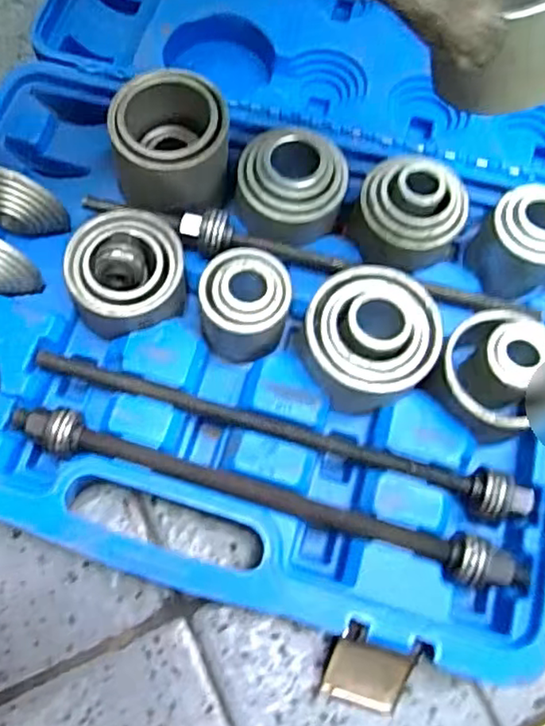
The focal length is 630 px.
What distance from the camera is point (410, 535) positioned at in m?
0.410

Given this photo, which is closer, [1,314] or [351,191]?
[1,314]

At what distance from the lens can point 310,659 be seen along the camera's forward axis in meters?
0.418

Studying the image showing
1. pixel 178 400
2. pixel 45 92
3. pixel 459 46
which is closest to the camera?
pixel 459 46

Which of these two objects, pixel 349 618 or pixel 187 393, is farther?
pixel 187 393

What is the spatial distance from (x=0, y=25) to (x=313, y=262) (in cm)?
41.1

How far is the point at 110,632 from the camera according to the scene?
16.24 inches

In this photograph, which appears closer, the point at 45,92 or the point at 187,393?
the point at 187,393

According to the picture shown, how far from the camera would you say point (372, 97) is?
553 millimetres

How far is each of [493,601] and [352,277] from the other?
0.745 feet

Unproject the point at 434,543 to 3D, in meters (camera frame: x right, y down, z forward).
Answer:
(0.101, 0.114, 0.414)

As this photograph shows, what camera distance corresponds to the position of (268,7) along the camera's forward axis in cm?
57.6

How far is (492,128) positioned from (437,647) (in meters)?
0.412

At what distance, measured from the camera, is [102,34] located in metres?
0.555

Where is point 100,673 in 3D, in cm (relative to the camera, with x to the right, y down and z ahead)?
(-11.4, 20.4, 40.3)

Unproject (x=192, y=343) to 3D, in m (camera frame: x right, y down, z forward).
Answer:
(-0.058, -0.014, 0.445)

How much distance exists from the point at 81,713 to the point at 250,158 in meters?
0.396

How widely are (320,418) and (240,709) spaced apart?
19.4 cm

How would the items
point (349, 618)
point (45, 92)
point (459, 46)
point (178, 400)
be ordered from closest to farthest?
point (459, 46)
point (349, 618)
point (178, 400)
point (45, 92)

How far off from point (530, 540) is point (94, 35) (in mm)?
540

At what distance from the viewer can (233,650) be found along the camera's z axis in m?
0.415

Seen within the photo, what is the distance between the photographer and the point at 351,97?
21.78 inches

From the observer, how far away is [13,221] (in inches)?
17.86
